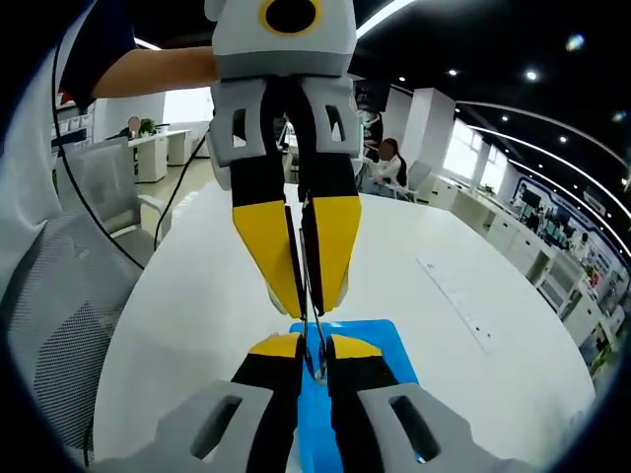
Camera distance of the surface at x=456, y=315? Reply in plain English.
Depth: 31.7 cm.
Which is nearer to us in this shot, the surface at x=246, y=78 or the surface at x=189, y=279? Reply in plain English.
The surface at x=246, y=78 is closer.
Of the surface at x=424, y=240 and the surface at x=394, y=274, is the latter farther from the camera?
nope
What's the distance to the surface at x=400, y=97 from the camera position? Reply in plain English.
Somewhere near 366.5 cm.
